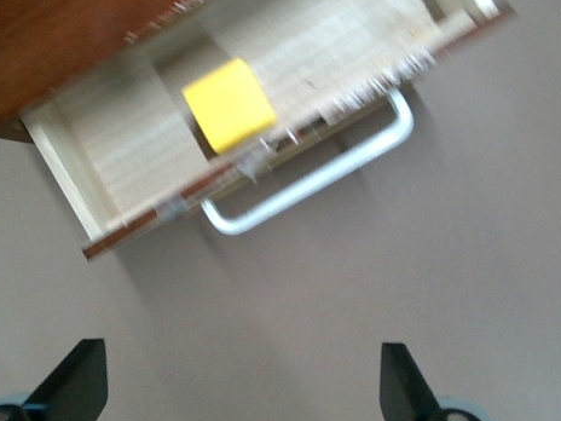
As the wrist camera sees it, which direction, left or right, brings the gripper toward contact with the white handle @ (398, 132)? right
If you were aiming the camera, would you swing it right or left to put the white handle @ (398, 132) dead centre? right
